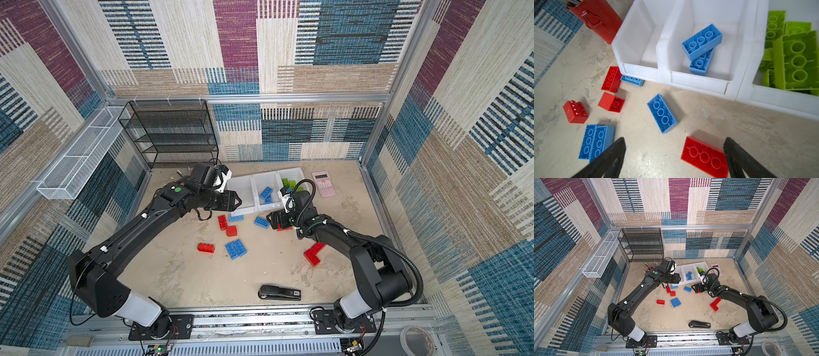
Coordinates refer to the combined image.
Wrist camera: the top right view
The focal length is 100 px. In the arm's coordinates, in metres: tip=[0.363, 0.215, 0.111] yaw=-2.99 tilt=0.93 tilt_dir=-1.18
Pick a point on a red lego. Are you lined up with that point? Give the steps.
Red lego: at (703, 155)
Spot straight below the gripper: (687, 141)
Error right in the picture ≈ 0.021 m
Error up in the picture ≈ -0.018 m
Picture right, in the arm's axes = (cos(yaw), sin(yaw)) = (cos(-2.99), sin(-2.99)) = (-0.989, -0.151)
Picture up, in the arm's axes = (-sin(yaw), cos(yaw)) = (0.151, -0.989)
Move = error right × picture right + error up × picture up = 0.021 × (-0.989, -0.151) + (-0.018) × (0.151, -0.989) = (-0.023, 0.015) m
Target = tip + move = (0.363, 0.215) + (-0.023, 0.015) = (0.340, 0.230) m
Distance to move = √((-0.023)² + 0.015²) = 0.027 m
Lined up (within 0.02 m)? 0.027 ≥ 0.02, so no
